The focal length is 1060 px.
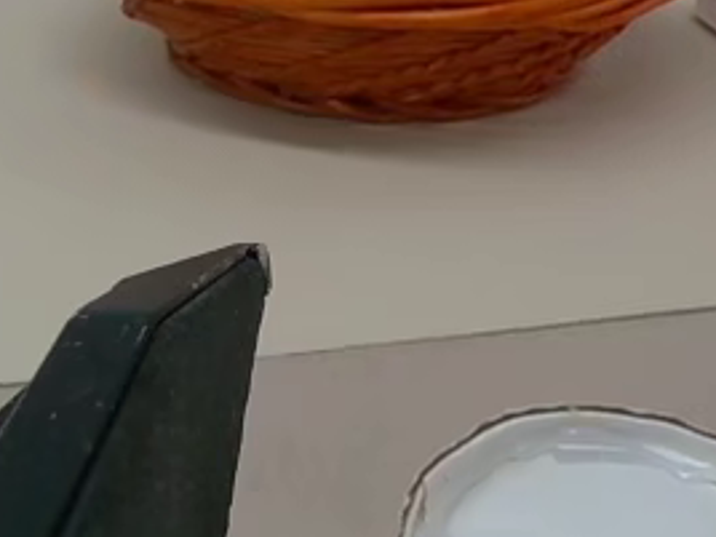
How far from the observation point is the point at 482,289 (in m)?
0.32

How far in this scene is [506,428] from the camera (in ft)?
0.47

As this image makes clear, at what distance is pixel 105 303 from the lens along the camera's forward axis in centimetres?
8.3

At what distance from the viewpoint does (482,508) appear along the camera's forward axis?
13.1 cm

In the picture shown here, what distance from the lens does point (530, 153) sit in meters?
0.40

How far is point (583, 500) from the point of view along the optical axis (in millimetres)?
128

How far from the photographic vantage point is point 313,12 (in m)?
0.36

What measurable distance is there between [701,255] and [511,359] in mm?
90

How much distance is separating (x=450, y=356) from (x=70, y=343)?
0.22m

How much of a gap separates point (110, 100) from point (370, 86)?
11.2cm

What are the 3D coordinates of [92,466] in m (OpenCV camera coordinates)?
(-0.016, 0.012, 0.067)

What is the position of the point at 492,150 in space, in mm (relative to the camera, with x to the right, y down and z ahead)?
(52, -46, 406)

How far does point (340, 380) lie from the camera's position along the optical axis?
28.0cm

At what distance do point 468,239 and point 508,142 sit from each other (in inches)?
3.21

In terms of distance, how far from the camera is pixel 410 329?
302 millimetres

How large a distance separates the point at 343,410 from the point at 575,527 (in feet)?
0.49

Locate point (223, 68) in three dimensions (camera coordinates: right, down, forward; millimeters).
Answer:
(-54, -82, 439)
